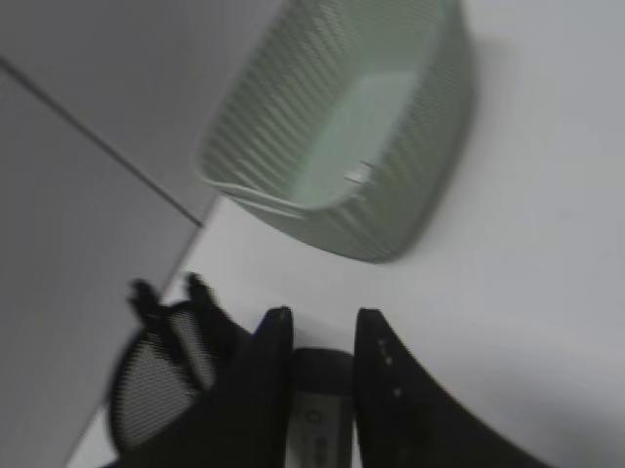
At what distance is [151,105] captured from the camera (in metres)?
0.397

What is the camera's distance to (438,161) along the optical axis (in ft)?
1.046

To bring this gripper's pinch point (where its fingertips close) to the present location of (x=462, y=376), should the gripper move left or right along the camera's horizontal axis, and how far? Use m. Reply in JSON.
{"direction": "right", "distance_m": 0.082}

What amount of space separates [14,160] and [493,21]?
0.389 meters

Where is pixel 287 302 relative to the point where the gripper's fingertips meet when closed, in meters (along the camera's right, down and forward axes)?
(-0.021, 0.029, 0.237)

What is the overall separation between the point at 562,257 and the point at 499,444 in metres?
0.249

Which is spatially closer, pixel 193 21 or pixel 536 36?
pixel 536 36

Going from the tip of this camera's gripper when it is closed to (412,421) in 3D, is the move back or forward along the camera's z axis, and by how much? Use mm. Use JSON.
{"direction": "back", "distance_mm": 48}

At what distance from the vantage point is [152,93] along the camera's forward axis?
15.61 inches

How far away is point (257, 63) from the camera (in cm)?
38.8

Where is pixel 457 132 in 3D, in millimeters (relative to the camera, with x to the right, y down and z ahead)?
(101, -59, 336)

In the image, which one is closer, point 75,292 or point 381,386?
point 381,386

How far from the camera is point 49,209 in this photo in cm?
34.4

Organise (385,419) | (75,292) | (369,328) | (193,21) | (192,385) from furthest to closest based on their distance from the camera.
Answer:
(193,21), (75,292), (192,385), (369,328), (385,419)

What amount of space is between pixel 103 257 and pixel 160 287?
2.45 inches

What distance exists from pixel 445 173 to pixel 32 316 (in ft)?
1.019

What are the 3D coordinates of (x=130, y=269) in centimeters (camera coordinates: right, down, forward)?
(-15.2, 4.4, 40.2)

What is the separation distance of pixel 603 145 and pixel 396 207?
14.1 cm

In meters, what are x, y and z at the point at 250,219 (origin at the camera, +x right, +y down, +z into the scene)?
(-0.055, 0.003, 0.427)

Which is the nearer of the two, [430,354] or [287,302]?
[430,354]

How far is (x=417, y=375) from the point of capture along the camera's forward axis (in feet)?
0.283

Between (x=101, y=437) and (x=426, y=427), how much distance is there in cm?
37.7

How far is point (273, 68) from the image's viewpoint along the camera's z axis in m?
0.400

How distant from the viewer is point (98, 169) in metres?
0.369

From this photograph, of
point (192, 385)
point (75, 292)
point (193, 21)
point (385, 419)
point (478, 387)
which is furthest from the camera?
point (193, 21)

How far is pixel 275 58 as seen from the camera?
0.400 meters

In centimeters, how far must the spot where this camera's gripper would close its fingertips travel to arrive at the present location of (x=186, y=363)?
14.7
